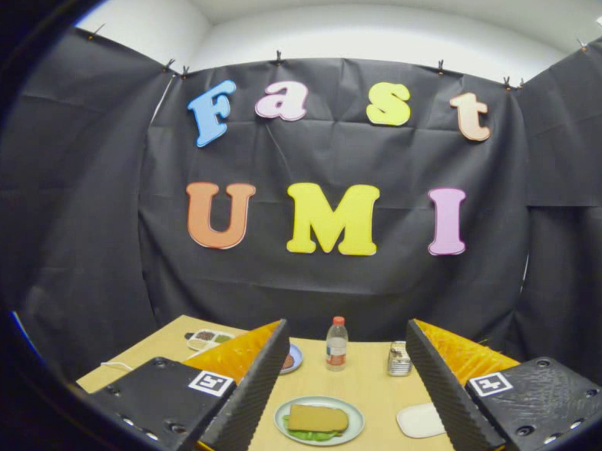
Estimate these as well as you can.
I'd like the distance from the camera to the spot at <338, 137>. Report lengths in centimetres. Roughly 94.0 centimetres.
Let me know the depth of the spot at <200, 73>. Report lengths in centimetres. Roughly 101.4 centimetres.
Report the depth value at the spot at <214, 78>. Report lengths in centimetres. Roughly 100.0 centimetres.
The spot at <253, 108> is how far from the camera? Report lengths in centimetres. Roughly 98.4 centimetres.
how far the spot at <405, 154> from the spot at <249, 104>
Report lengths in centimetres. Roughly 74.0 centimetres.
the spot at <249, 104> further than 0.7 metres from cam Yes.
